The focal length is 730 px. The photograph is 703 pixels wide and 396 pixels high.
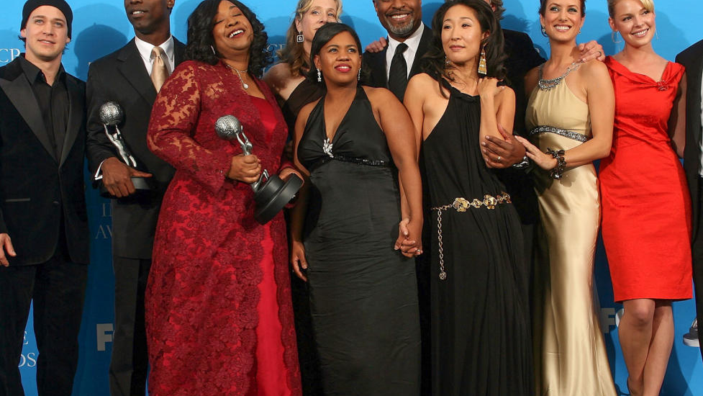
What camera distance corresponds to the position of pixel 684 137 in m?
3.71

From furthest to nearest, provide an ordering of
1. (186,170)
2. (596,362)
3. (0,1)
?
(0,1)
(596,362)
(186,170)

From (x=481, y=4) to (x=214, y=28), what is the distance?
1.17 m

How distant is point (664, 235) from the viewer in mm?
3425

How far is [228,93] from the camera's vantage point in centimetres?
302

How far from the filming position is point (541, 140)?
3.46m

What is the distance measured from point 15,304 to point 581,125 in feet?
9.12

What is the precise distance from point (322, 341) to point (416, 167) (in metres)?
0.86

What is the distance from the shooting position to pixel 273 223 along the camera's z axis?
3065 millimetres

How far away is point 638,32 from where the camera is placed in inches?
137

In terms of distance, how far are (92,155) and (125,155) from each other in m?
0.21

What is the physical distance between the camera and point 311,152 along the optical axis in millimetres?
3170

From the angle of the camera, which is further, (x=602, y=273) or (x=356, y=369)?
(x=602, y=273)

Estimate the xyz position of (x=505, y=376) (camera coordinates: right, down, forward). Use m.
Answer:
(0.65, 0.75, 3.06)

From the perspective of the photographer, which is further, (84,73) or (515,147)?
(84,73)

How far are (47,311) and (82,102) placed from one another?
3.38 ft

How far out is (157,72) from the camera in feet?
12.0

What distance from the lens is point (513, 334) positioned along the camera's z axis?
10.1 ft

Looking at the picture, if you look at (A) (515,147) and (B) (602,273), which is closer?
(A) (515,147)

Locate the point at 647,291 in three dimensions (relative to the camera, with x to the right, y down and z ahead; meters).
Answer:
(1.40, 0.45, 3.40)

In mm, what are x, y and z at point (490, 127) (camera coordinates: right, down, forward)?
(600, -306, 3112)

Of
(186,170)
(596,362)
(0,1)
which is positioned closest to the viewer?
(186,170)

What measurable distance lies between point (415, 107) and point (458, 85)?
22cm
